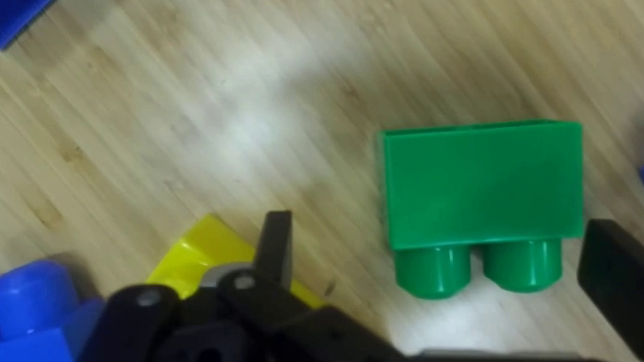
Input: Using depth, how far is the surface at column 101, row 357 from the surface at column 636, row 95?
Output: Roughly 0.199 m.
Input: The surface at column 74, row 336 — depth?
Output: Roughly 0.204 m.
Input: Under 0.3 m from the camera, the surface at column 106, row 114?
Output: Yep.
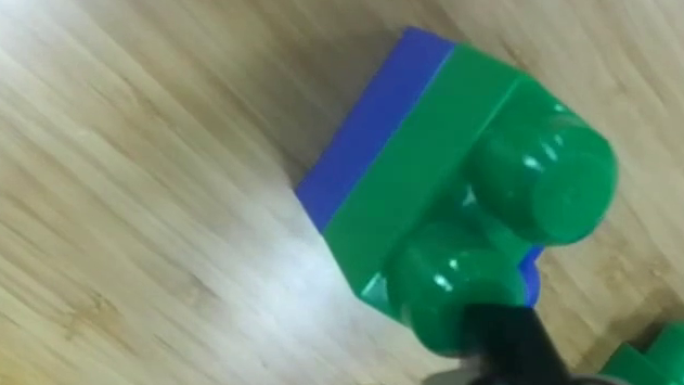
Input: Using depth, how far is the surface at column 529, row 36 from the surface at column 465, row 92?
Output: Roughly 0.073 m.
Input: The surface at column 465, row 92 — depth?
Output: Roughly 0.196 m.
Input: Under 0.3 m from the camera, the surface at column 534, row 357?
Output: Yep.
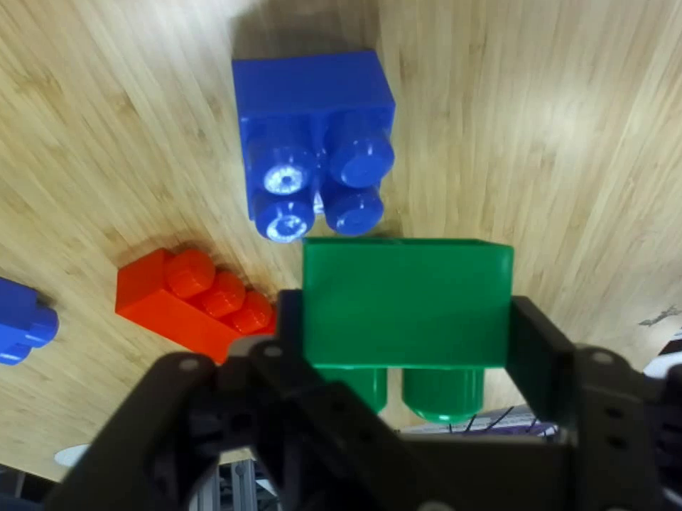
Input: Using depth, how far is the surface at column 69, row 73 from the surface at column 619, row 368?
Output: Roughly 0.225 m.
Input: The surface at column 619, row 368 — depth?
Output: Roughly 0.122 m.
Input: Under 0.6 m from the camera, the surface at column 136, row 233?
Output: Yep.
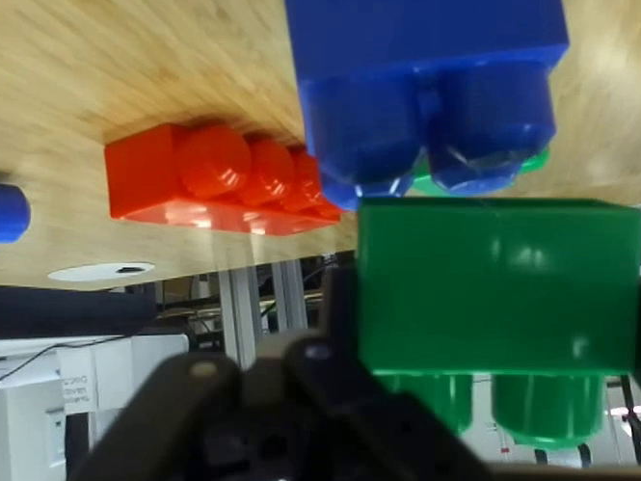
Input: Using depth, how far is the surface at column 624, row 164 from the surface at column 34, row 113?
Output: Roughly 0.377 m.
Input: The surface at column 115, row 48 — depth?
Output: Roughly 0.214 m.
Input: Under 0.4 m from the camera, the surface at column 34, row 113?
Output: Yep.
